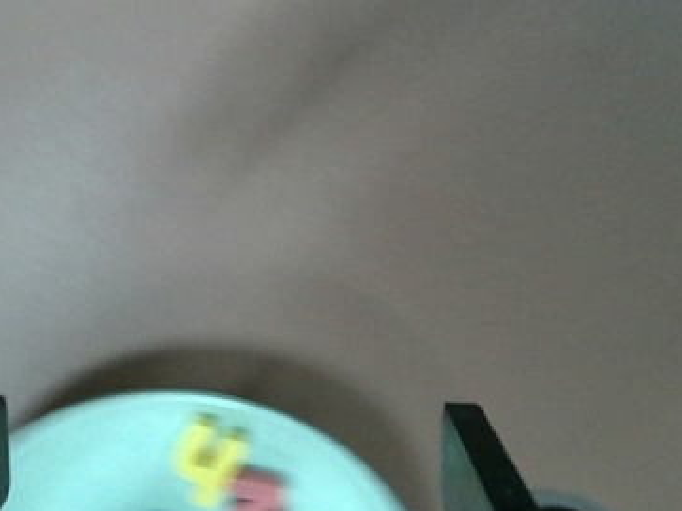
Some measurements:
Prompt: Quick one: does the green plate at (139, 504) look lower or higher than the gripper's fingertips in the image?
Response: Lower

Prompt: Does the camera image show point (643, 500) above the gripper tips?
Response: No

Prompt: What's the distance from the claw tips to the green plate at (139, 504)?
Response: Roughly 17.1 cm

